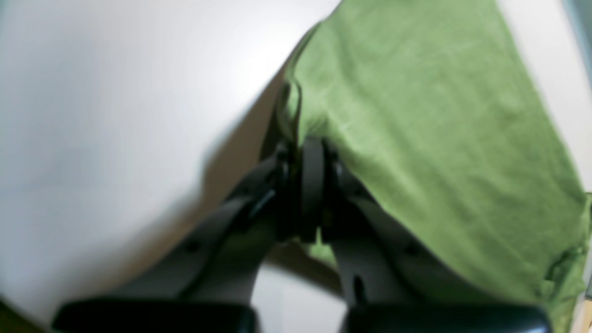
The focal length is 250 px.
Give me the depth of pixel [417, 254]. Answer in cm. A rough figure will do. Don't use digits. -> Six centimetres.
Give me the depth of pixel [189, 86]. Answer in cm. A rough figure will do. Don't use digits. -> Thirteen centimetres.
Give me the depth of pixel [174, 190]. Answer in cm. A rough figure will do. Don't use digits. -> Thirteen centimetres.
